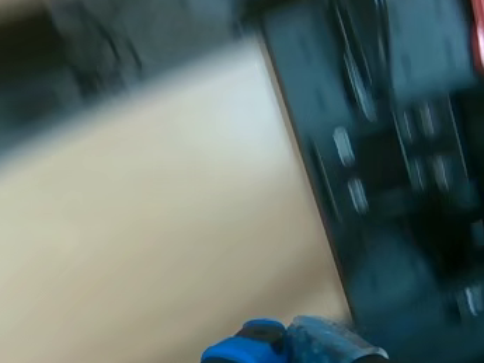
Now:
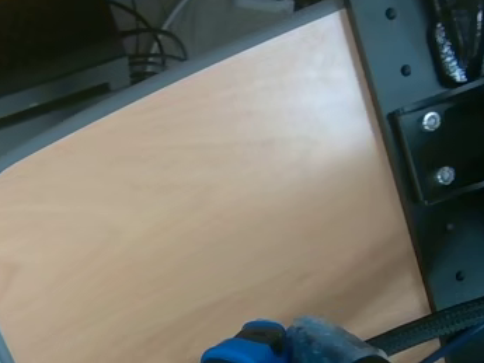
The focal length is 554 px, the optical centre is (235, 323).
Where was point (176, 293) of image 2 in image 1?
[115, 303]
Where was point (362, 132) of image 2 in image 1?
[283, 152]
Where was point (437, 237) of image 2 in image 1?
[353, 246]
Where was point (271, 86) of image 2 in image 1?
[198, 111]
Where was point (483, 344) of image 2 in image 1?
[398, 341]
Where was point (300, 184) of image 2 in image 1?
[228, 200]
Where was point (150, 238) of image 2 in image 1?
[90, 253]
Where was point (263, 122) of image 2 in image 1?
[191, 145]
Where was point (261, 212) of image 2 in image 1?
[192, 227]
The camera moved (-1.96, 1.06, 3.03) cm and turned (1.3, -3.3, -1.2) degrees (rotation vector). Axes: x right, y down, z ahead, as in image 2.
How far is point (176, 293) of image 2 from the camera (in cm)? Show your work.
Match in image 1: (115, 303)
Lens distortion: small
Corrected for the turn = (115, 303) rotated by (-1.3, 3.3, 1.2) degrees = (148, 314)
Parallax in x = 148 - 176 = -28 px
Pixels from centre = 148 - 235 = -87 px
Depth = (focal length * move right - pixels from centre * move ahead) / parallax = (554 * (-1.96) - (-87) * 3.03) / (-28) = (-1085.84 - (-263.61)) / (-28) = -822.23 / (-28) = 29.4 cm
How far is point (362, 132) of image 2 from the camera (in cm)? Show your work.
Match in image 1: (283, 152)
Lens distortion: small
Corrected for the turn = (283, 152) rotated by (-1.3, 3.3, 1.2) degrees = (318, 166)
Parallax in x = 318 - 362 = -44 px
Pixels from centre = 318 - 235 = 83 px
Depth = (focal length * move right - pixels from centre * move ahead) / parallax = (554 * (-1.96) - 83 * 3.03) / (-44) = (-1085.84 - 251.49) / (-44) = -1337.33 / (-44) = 30.4 cm
